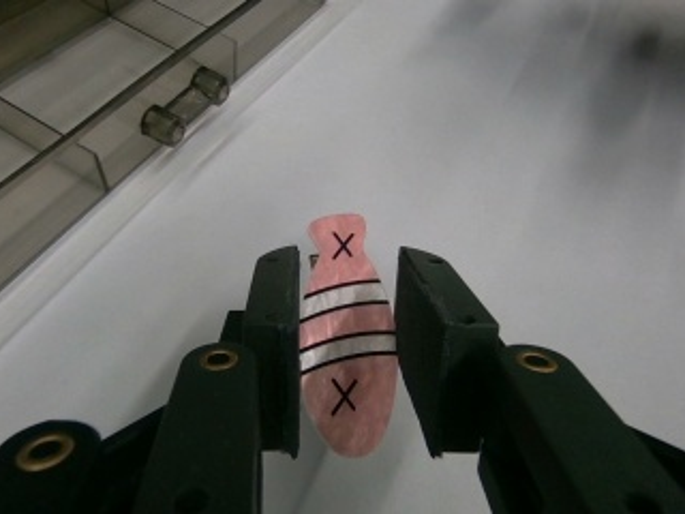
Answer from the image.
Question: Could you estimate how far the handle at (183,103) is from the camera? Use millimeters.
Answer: About 151mm from the camera.

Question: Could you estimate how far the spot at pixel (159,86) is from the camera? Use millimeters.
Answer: About 142mm from the camera.

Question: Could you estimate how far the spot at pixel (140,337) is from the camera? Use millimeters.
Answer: About 125mm from the camera.

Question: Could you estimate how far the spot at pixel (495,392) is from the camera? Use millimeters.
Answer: About 66mm from the camera.

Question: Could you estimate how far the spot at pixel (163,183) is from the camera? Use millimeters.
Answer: About 154mm from the camera.

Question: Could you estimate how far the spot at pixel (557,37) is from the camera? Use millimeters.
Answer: About 240mm from the camera.

